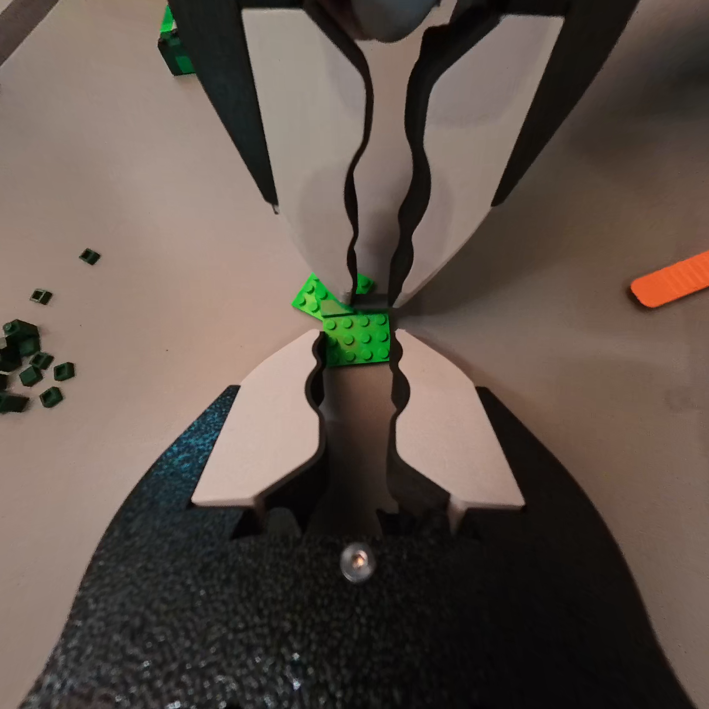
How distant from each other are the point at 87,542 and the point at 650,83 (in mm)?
392

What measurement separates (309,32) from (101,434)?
178 millimetres

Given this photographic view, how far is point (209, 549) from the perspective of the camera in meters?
0.054

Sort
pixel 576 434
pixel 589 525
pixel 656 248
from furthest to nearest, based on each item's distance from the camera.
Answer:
1. pixel 656 248
2. pixel 576 434
3. pixel 589 525

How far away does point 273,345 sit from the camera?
0.153 m

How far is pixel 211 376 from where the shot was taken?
15.1 cm

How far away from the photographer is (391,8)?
0.247ft

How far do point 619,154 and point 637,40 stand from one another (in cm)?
9.9

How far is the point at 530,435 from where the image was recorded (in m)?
0.078

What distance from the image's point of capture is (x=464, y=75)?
6.9cm

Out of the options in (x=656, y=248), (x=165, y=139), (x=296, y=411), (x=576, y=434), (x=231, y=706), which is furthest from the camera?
(x=165, y=139)

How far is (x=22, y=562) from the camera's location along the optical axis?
13.2 cm

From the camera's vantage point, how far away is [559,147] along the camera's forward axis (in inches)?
6.86

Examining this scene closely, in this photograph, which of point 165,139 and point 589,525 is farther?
point 165,139

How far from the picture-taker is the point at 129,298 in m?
0.169

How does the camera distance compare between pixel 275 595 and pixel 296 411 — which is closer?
pixel 275 595

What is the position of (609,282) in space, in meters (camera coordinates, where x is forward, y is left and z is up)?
(0.148, -0.127, 0.036)

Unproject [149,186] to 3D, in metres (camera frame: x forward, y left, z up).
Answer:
(0.192, 0.132, 0.108)

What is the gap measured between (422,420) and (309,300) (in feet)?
0.318

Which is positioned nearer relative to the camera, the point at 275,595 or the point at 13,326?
the point at 275,595

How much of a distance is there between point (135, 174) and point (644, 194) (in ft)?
0.998

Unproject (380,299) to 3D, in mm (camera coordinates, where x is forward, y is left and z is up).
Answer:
(140, -12, 25)

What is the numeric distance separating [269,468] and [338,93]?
0.295 feet
